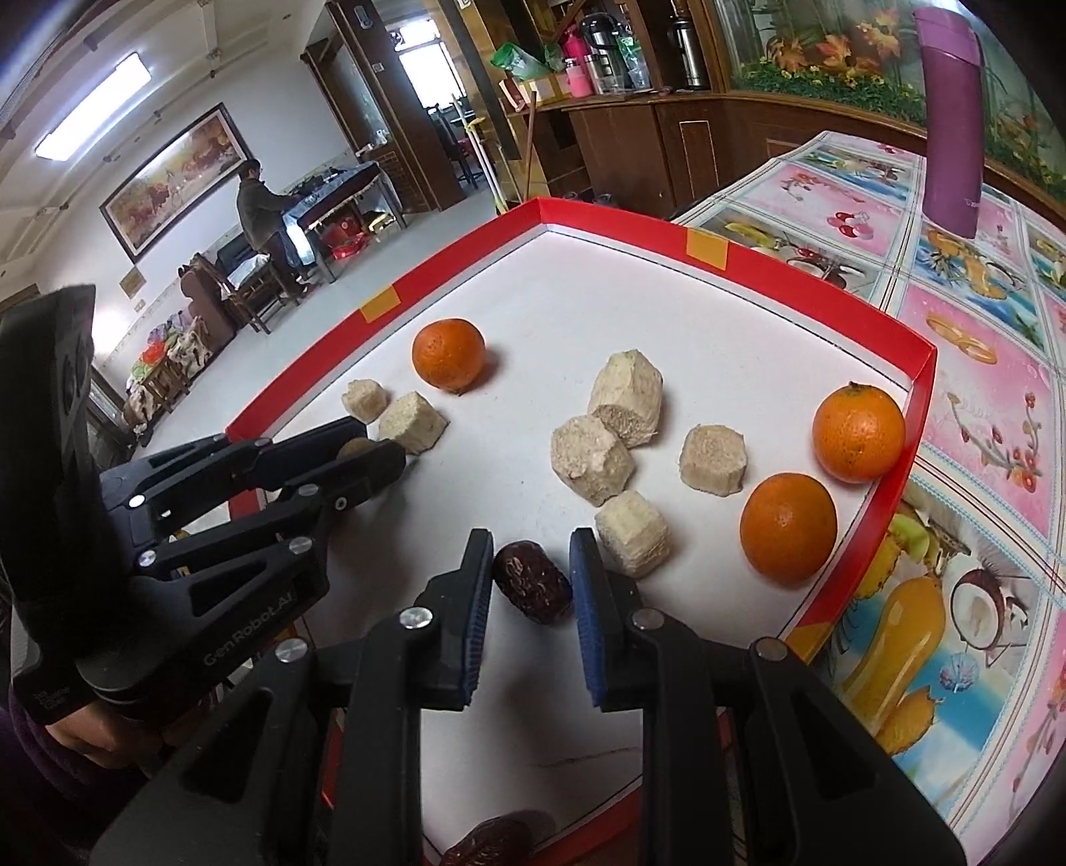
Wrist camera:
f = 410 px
Exceeds 30 mm in width: the dark brown wrinkled fruit at column 531, row 581? No
